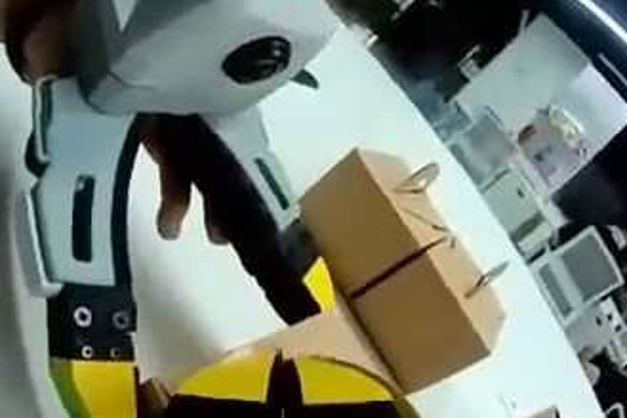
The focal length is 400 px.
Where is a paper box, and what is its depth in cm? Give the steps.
Pixel: (370, 216)
Edges: (342, 159), (407, 256)
Size in pixels = √((407 - 342)² + (256 - 159)²) = 117 px
True size ≈ 9.4 cm
Distance = focal length × true size / size in pixels = 400 × 9.4 / 117 = 32.1 cm
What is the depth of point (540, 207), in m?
2.641
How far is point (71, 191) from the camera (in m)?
0.106
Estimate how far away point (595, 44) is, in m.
3.713
